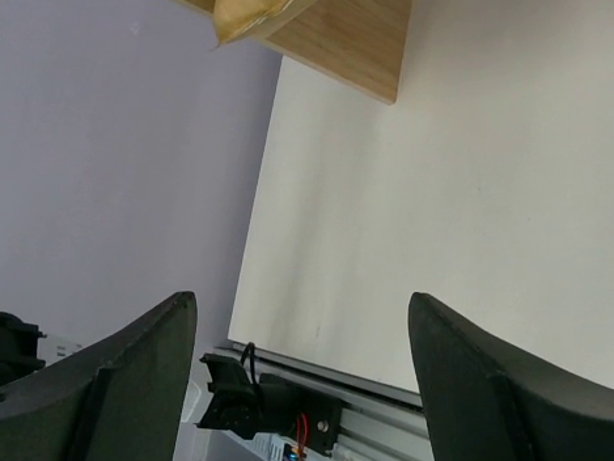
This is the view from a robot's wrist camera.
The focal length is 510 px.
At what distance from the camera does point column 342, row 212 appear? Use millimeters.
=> 724mm or so.
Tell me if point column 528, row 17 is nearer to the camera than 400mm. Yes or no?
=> no
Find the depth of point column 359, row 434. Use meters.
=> 0.587m or so.
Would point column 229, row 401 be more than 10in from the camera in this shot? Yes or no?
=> yes
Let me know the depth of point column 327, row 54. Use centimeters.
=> Around 62.6cm.
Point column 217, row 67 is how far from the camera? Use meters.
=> Estimated at 0.994m.
